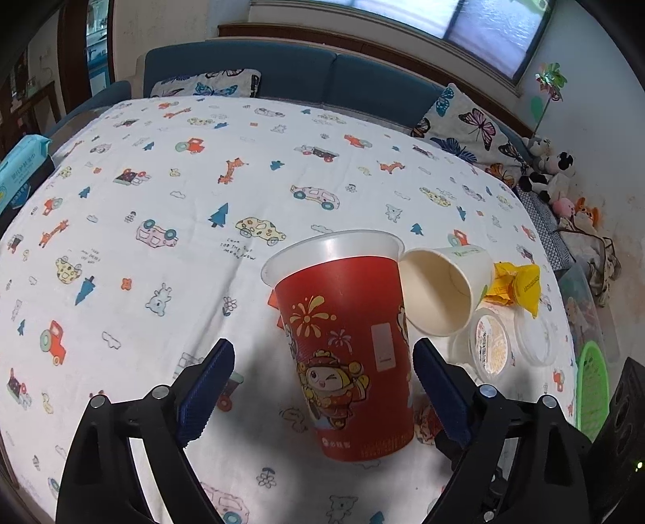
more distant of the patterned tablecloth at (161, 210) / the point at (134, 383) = patterned tablecloth at (161, 210)
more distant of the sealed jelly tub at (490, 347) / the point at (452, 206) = point at (452, 206)
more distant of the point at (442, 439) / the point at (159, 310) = point at (159, 310)
